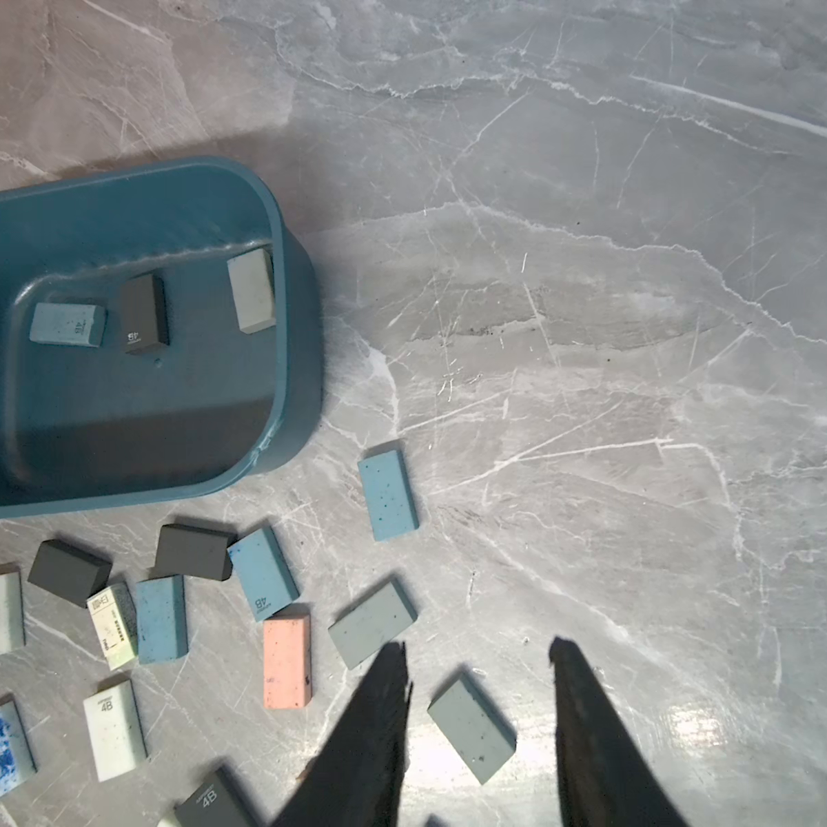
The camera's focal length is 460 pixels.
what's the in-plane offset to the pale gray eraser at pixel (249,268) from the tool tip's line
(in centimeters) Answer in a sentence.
Translate 14.7 centimetres to the left and 2.9 centimetres up.

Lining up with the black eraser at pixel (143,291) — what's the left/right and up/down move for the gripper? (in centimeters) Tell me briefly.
Just 21.8 centimetres to the left and 1.5 centimetres up.

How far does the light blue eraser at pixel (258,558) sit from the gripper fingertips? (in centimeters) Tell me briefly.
Around 22.1 centimetres to the light blue eraser at pixel (258,558).

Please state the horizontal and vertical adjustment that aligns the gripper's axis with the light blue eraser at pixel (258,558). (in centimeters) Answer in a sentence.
Aligning the claw with the light blue eraser at pixel (258,558) in the gripper's frame takes 13.1 centimetres to the left and 10.8 centimetres down.

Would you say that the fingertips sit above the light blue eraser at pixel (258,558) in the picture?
No.

